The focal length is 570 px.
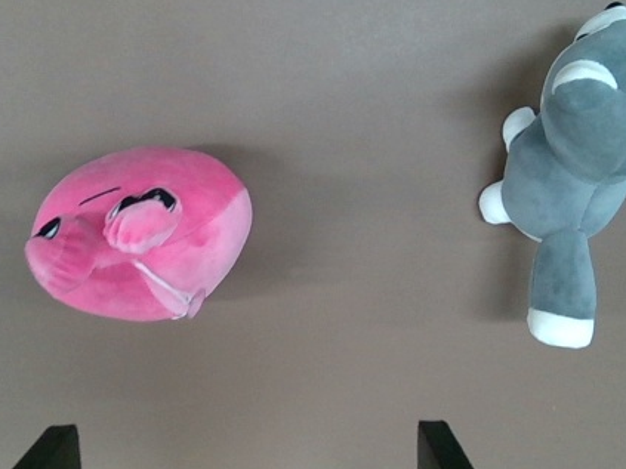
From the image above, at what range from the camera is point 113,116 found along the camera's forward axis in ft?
1.751

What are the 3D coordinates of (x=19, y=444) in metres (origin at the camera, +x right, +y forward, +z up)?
(-0.329, 0.627, -0.236)

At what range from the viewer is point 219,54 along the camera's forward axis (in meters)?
0.521

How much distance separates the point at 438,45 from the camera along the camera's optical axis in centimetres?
52.4

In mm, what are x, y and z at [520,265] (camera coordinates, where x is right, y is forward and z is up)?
(207, 584, -31)

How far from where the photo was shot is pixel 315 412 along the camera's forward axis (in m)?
0.624

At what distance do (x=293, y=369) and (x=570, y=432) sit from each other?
1.022ft

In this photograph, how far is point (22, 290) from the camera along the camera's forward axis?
22.76 inches

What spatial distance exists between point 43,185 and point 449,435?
0.514m

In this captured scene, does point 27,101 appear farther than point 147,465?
No

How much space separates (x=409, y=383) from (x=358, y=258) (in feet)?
0.499

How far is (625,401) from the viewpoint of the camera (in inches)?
24.74

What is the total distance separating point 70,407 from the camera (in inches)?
24.26

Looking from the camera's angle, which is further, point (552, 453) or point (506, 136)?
point (552, 453)

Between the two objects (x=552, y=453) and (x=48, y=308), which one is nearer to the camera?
(x=48, y=308)

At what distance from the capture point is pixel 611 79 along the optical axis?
1.283 feet

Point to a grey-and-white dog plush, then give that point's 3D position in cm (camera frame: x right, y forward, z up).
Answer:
[595,156], at (20.7, 42.7, 5.8)

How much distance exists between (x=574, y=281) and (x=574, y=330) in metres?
0.040
